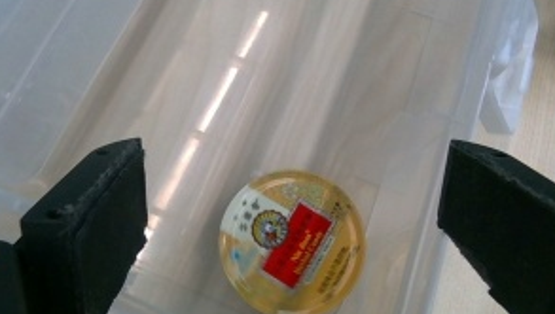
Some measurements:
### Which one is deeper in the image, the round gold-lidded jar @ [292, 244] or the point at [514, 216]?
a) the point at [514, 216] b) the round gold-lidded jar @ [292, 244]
b

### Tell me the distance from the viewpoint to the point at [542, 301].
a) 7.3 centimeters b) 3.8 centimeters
a

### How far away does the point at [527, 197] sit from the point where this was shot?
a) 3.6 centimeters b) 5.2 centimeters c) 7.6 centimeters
c

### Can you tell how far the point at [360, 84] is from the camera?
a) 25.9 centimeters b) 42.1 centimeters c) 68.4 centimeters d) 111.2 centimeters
a

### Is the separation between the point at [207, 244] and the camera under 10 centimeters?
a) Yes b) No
b

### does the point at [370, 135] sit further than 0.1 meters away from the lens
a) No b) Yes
b

